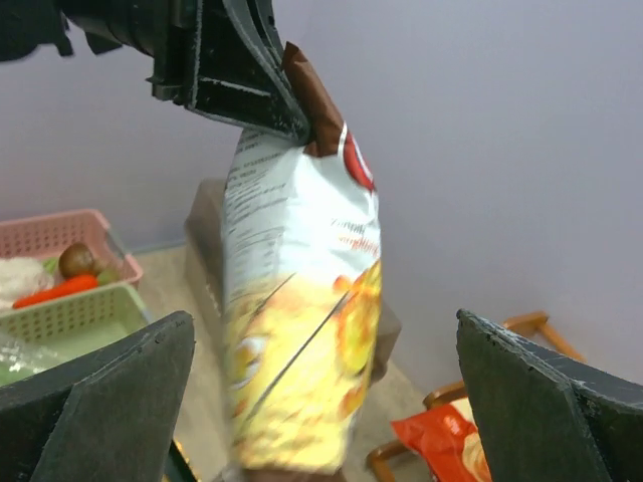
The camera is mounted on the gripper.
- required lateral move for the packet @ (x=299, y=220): left
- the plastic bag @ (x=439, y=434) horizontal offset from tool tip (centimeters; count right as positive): +13.0
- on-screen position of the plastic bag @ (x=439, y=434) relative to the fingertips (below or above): below
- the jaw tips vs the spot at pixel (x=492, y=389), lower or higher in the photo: higher
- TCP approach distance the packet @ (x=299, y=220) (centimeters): 10.5
